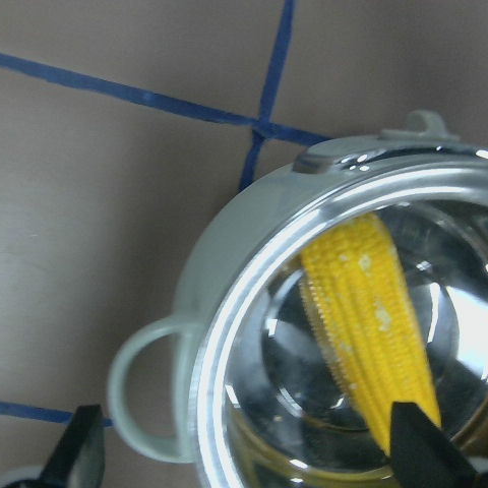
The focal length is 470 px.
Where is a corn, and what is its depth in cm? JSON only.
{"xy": [353, 290], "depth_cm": 27.6}
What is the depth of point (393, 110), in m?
0.342
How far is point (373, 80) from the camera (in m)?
0.339
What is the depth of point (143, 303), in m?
0.359
